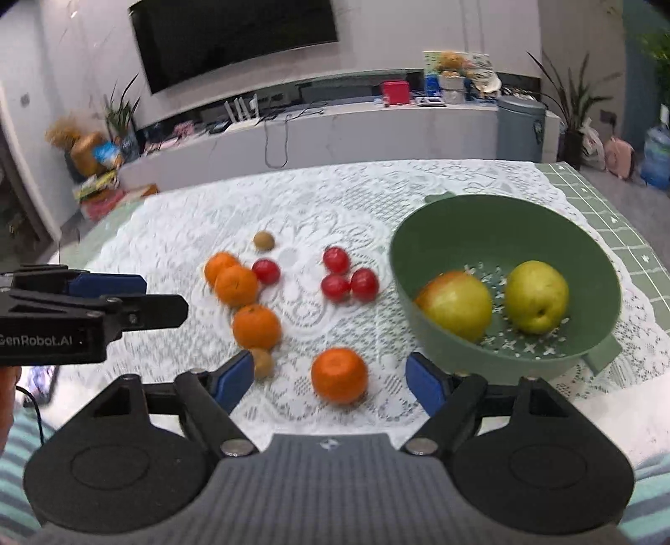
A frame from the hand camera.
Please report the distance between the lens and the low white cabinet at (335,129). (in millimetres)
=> 1490 mm
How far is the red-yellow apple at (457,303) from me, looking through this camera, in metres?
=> 0.221 m
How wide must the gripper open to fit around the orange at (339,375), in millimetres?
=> 43 mm
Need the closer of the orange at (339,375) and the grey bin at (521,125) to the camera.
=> the orange
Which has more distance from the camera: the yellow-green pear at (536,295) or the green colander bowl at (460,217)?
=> the green colander bowl
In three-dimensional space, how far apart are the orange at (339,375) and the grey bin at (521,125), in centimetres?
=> 145.7 cm
